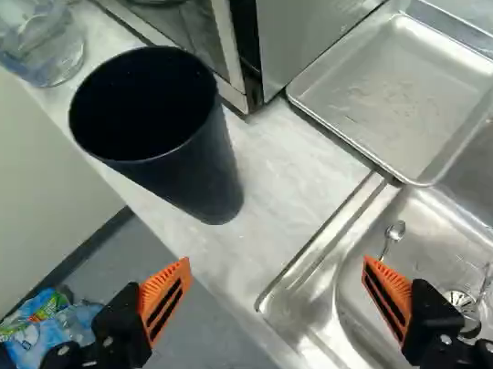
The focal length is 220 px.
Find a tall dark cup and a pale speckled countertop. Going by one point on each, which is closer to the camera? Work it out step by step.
Tall dark cup: at (197, 167), depth ≈ 14.1 cm
Pale speckled countertop: at (285, 158), depth ≈ 29.9 cm
Compare the depths: 14.1 < 29.9
Closer: tall dark cup
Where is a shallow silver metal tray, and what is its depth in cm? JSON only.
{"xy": [399, 94], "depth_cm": 31.9}
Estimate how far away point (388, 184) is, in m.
0.281
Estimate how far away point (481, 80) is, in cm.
31.8
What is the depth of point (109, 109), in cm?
14.8
